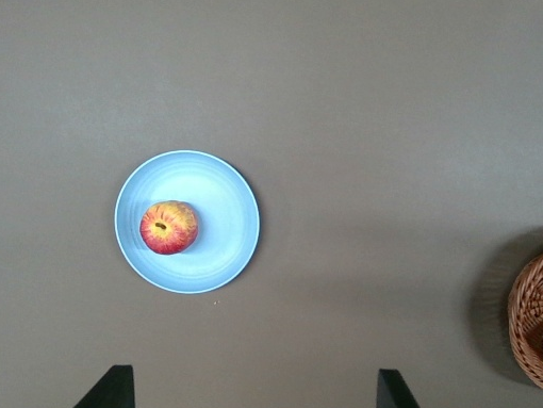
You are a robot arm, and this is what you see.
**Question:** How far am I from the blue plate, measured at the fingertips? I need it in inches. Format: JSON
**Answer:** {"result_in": 17}

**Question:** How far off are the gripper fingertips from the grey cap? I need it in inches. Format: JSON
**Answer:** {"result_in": null}

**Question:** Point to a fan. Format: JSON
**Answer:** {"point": null}

